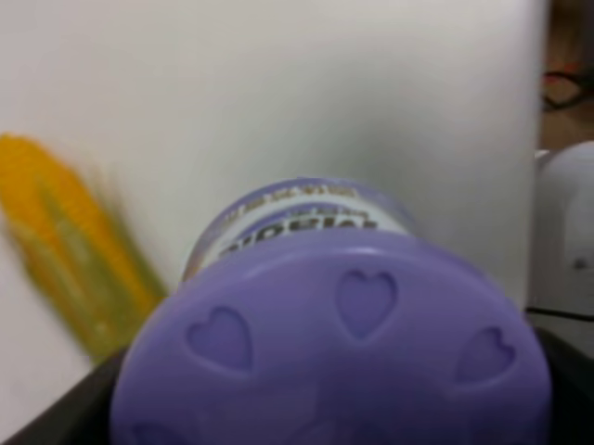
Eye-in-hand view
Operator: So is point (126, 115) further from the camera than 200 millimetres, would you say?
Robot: Yes.
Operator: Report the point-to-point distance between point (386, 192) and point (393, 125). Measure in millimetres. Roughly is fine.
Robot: 34
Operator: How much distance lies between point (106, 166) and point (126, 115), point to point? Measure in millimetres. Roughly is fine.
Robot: 28
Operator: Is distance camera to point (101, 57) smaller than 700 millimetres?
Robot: Yes.
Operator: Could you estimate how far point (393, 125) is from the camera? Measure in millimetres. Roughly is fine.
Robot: 284
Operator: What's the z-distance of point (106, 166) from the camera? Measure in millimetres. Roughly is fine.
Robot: 288
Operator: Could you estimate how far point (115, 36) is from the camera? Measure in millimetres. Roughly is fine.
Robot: 283
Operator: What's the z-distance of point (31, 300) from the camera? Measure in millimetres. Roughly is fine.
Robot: 298
